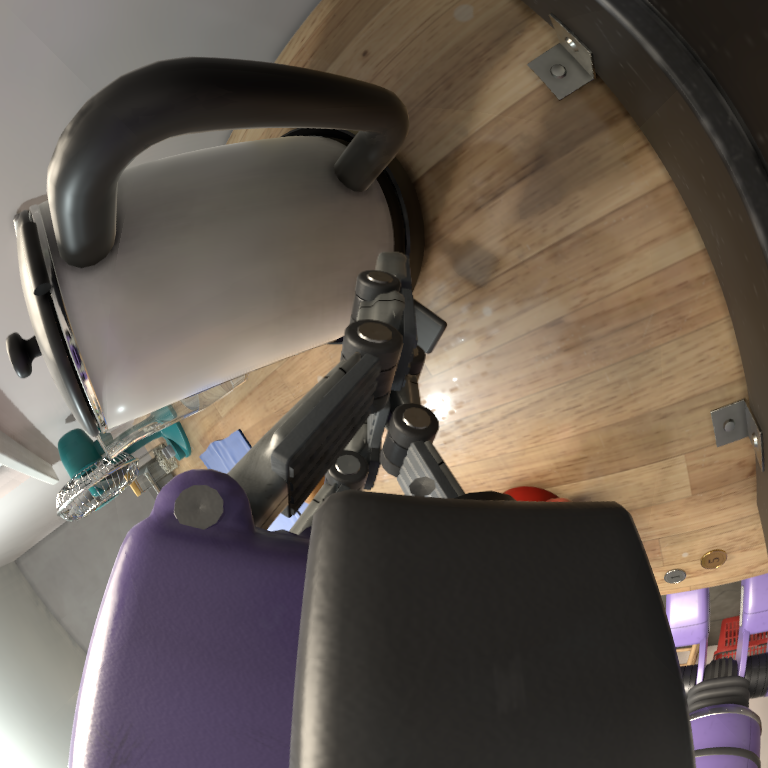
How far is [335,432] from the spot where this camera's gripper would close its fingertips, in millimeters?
88

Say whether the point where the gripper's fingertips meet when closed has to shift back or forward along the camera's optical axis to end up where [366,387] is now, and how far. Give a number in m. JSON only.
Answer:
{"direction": "back", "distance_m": 0.076}

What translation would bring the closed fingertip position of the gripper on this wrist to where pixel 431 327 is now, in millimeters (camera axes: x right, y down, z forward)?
(29, -16, 55)

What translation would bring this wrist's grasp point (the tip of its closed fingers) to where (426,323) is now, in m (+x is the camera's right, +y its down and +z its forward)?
(0.026, -0.019, 0.055)

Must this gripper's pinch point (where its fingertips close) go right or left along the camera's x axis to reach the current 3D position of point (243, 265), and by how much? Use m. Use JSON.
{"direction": "left", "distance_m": 0.059}

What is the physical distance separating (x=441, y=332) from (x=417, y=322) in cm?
1.6

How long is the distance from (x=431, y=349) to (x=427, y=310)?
25 mm

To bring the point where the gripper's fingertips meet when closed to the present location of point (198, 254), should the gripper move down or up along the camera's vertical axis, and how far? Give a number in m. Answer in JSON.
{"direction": "up", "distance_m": 0.034}

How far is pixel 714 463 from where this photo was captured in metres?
0.17

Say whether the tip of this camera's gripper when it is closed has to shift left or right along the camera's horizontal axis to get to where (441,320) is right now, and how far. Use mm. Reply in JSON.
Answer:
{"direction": "right", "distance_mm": 35}

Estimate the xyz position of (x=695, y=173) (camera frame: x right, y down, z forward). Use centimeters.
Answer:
(12.3, -8.3, 8.2)

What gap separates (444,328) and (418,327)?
0.056 feet

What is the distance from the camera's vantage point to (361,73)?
0.606 ft

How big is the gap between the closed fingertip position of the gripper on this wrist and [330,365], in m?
0.20

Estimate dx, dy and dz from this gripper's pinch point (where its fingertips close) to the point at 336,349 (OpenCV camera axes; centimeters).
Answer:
(-4.3, -1.5, 17.4)

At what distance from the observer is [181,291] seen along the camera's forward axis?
0.388 ft

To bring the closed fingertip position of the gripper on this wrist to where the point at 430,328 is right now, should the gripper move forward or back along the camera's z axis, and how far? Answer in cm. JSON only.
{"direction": "forward", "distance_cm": 5.5}

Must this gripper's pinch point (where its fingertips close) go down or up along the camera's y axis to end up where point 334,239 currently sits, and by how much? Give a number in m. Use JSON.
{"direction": "up", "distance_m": 0.056}

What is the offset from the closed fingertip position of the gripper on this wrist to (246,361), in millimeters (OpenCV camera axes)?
(-69, 6, 18)

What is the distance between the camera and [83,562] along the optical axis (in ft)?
7.00
